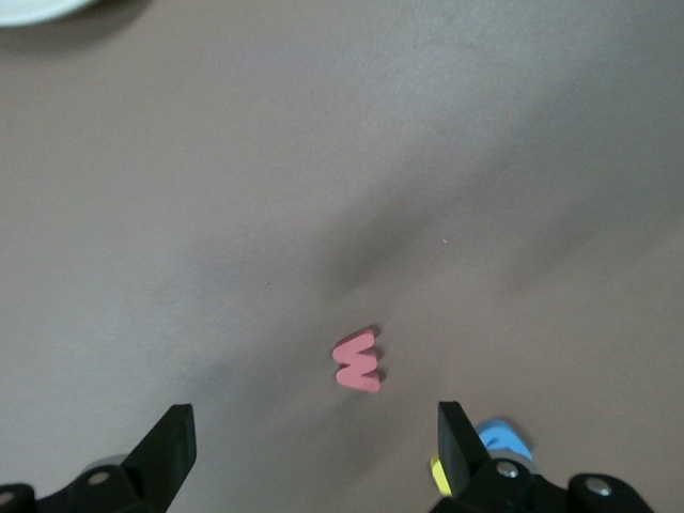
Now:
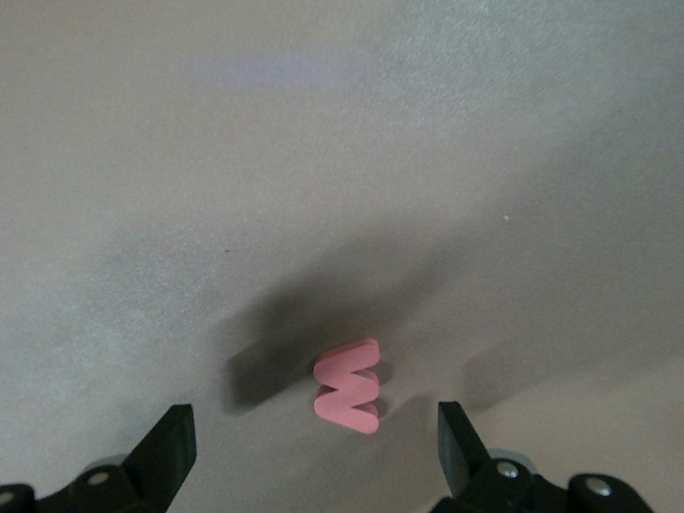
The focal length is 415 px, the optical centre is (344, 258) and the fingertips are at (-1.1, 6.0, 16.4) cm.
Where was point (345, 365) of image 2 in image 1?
[353, 348]
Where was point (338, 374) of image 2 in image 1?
[349, 354]
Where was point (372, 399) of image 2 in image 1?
[373, 369]
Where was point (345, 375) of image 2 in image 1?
[354, 355]
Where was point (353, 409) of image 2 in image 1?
[361, 377]
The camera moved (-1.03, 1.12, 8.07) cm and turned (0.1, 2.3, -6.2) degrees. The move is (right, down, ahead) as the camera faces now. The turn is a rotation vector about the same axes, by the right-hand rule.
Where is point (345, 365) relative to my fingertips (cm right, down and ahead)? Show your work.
Same point in image 1: (353, 348)
Lens distortion: small
Corrected for the turn = (353, 348) rotated by (-0.1, -2.3, 6.2) degrees = (327, 348)
Shift in x = 327 - 345 = -18 px
Pixels from centre = 327 - 344 = -17 px
Depth = (focal length * move right - pixels from centre * move ahead) / shift = (415 * (-1.03) - (-17) * 8.07) / (-18) = (-427.45 - (-137.19)) / (-18) = -290.26 / (-18) = 16.1 cm
Right of the camera = (x - centre x) * depth / focal length = (345 - 344) * 16.1 / 415 = 0.0 cm
Down from the camera = (y - centre y) * depth / focal length = (365 - 258) * 16.1 / 415 = 4.2 cm
From the fingertips = (right, down, depth) - fingertips = (0.0, 4.2, 16.1) - (-1.1, 6.0, 16.4) = (1.1, -1.8, -0.3) cm
Between the fingers? no
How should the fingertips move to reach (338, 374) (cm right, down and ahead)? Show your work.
Same point in image 1: (349, 354)
Lens distortion: small
Corrected for the turn = (349, 354) rotated by (-0.1, -2.3, 6.2) degrees = (322, 354)
Shift in y = 354 - 374 = -20 px
Pixels from centre = 354 - 258 = 96 px
Depth = (focal length * move down - pixels from centre * move ahead) / shift = (415 * 1.12 - 96 * 8.07) / (-20) = (464.8 - 774.72) / (-20) = -309.92 / (-20) = 15.5 cm
Right of the camera = (x - centre x) * depth / focal length = (338 - 344) * 15.5 / 415 = -0.2 cm
Down from the camera = (y - centre y) * depth / focal length = (374 - 258) * 15.5 / 415 = 4.3 cm
From the fingertips = (right, down, depth) - fingertips = (-0.2, 4.3, 15.5) - (-1.1, 6.0, 16.4) = (0.9, -1.7, -0.9) cm
Between the fingers? maybe
